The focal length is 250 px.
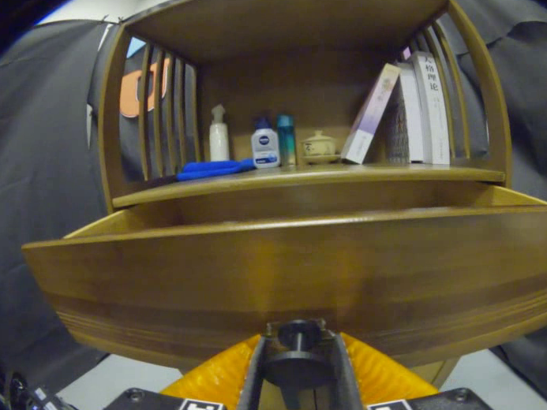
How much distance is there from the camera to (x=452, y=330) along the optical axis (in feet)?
0.438

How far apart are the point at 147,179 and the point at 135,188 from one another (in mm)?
44

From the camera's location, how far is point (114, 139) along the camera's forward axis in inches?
12.18

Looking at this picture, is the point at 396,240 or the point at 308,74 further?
the point at 308,74

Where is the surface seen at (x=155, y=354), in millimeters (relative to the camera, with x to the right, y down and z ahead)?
(-104, 134, 157)

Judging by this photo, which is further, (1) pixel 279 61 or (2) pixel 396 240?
(1) pixel 279 61

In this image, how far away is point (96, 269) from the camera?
6.60 inches

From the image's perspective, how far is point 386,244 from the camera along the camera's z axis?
0.136 metres

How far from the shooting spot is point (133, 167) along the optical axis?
3.366 feet

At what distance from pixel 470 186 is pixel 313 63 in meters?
0.511

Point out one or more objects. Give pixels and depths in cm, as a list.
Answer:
- drawer [311, 266]: 14.5 cm
- desk [307, 175]: 26.6 cm

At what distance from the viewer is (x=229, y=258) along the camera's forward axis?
15.1 cm

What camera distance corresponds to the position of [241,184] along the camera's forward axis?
27.8 centimetres

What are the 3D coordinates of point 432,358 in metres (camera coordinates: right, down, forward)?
(0.123, 0.137, 0.135)

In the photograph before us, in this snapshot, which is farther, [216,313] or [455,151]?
[455,151]

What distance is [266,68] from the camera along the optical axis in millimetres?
570

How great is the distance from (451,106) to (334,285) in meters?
0.435

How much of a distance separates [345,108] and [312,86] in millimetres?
104
